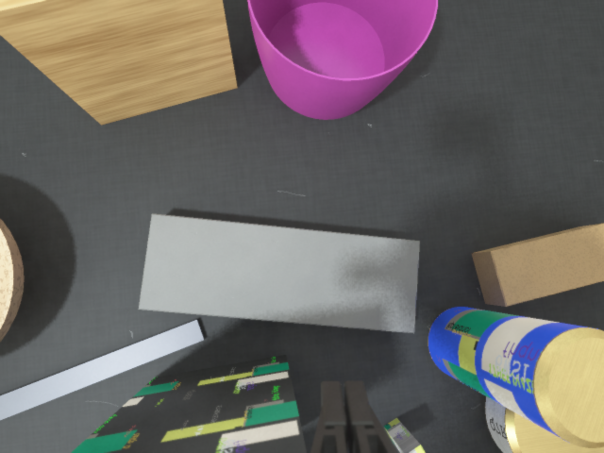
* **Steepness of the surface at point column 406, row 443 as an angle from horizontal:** 90 degrees
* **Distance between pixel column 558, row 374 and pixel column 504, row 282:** 11.8 cm
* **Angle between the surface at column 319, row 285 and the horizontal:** 0 degrees
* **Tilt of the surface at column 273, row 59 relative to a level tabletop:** 87 degrees
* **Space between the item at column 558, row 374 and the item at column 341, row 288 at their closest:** 1.9 cm
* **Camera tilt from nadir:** 8 degrees
